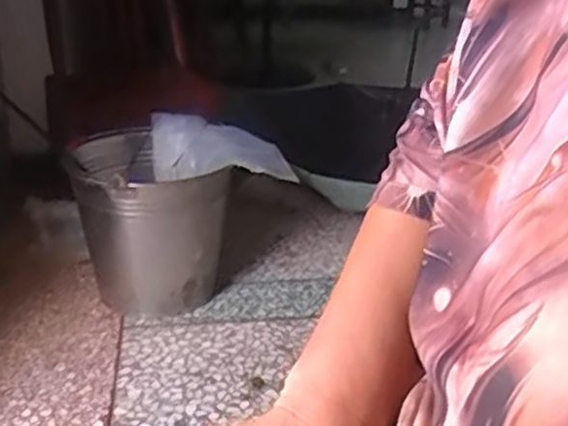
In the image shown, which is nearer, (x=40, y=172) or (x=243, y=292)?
(x=243, y=292)

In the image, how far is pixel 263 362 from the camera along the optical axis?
1230mm

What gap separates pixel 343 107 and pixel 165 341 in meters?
1.123

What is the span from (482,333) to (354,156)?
1.911 metres

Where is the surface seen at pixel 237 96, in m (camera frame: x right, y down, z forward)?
(-0.138, -0.348, 2.157)

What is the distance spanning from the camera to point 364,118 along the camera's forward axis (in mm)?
2181

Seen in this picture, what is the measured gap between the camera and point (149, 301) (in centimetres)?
131.2

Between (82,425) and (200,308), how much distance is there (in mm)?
372

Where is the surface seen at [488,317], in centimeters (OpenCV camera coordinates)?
(7.0, 3.6, 25.0)

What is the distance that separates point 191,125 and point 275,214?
49.3 centimetres

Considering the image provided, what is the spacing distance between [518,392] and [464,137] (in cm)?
10.5

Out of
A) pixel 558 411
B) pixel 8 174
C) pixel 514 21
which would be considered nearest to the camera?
pixel 558 411

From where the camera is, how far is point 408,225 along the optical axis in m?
0.413

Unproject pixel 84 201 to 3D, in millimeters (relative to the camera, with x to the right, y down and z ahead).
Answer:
(-362, -20, 1292)

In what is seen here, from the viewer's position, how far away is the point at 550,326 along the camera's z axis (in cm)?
22.2

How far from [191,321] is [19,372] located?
1.054ft

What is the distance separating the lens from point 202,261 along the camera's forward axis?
136.8 cm

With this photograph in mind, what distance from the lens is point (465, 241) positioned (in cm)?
29.0

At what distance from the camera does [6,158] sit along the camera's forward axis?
1.929 meters

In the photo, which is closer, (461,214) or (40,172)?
(461,214)

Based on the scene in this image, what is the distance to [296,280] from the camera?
1513mm

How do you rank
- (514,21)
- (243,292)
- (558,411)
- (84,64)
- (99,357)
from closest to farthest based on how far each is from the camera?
1. (558,411)
2. (514,21)
3. (99,357)
4. (243,292)
5. (84,64)

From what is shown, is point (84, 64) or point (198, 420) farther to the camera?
point (84, 64)
